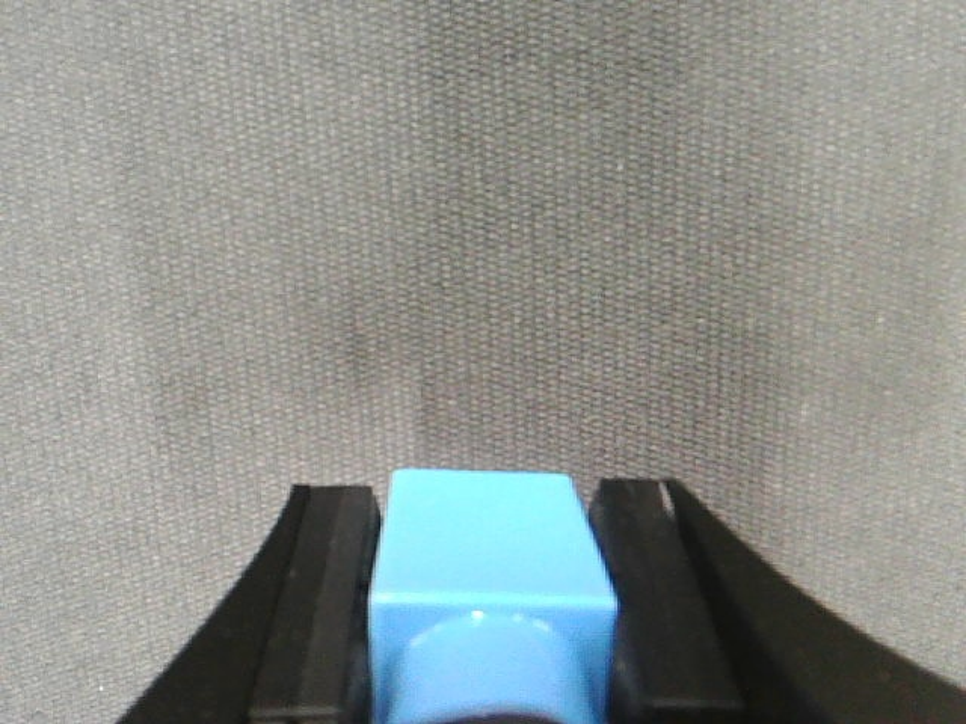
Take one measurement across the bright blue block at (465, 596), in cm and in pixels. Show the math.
Physical span ≈ 2.7 cm
Opposite edges: (370, 596), (615, 596)
Span in the image = 615 - 370 = 245 px
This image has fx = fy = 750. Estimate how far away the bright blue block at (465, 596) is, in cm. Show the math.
Distance from the camera = focal length * physical span / span in the image = 750 * 2.7 / 245 = 8.3 cm
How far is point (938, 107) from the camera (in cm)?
13.8
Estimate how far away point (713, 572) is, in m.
0.086
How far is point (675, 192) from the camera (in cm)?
14.7
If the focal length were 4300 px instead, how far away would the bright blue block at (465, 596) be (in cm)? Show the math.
Distance from the camera = focal length * physical span / span in the image = 4300 * 2.7 / 245 = 47.4 cm
